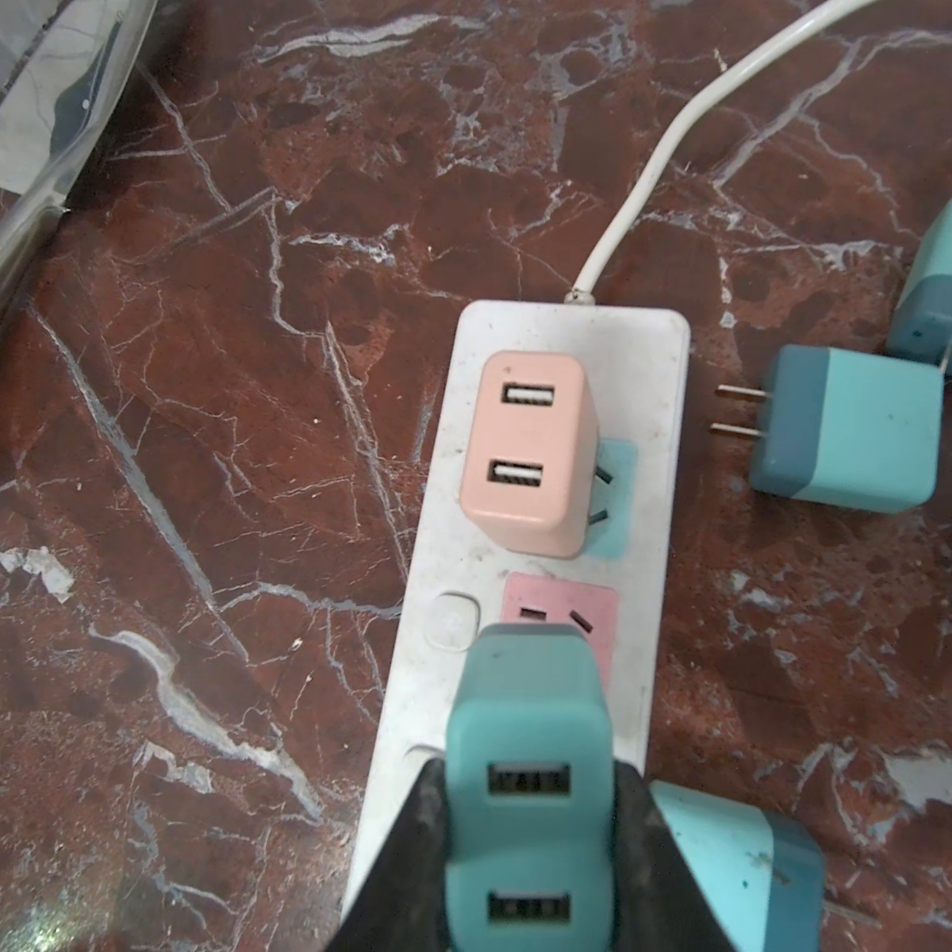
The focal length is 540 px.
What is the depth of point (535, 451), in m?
0.122
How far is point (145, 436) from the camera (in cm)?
24.1
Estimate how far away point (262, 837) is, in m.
0.191
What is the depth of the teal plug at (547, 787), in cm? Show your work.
Actual size ≈ 2.5 cm
Endpoints: (447, 787), (614, 787)
Size in pixels = 614 − 447 = 167 px
Depth = focal length × actual size ÷ size in pixels = 540 × 2.5 ÷ 167 = 8.1 cm
